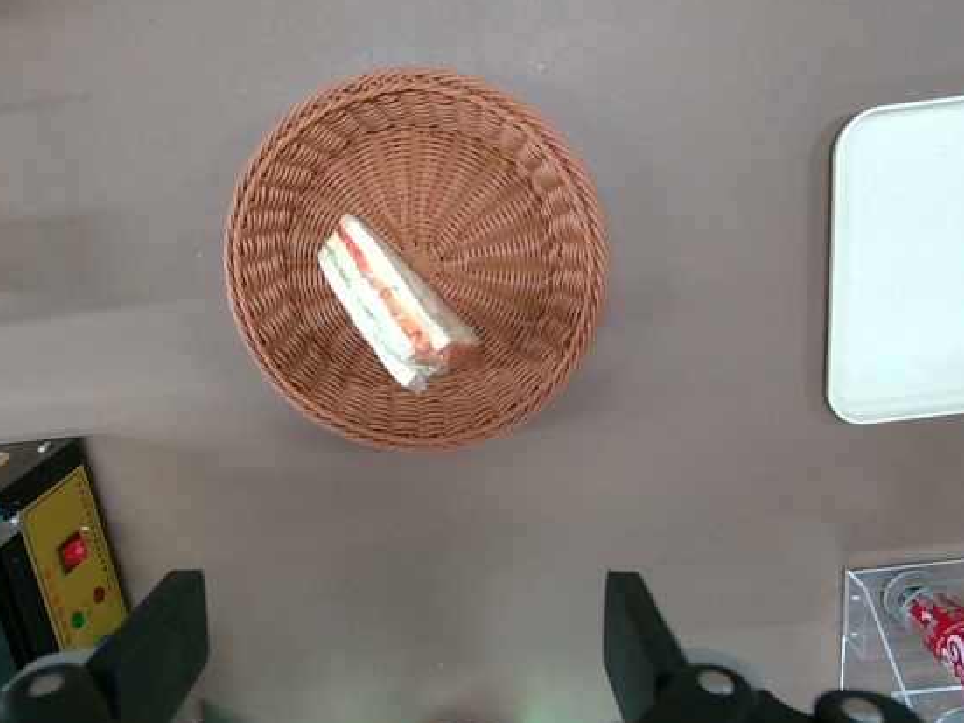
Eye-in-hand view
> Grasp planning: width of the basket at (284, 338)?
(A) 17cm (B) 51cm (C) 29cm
(C) 29cm
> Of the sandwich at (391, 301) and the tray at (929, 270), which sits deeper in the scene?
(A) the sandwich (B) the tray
(B) the tray
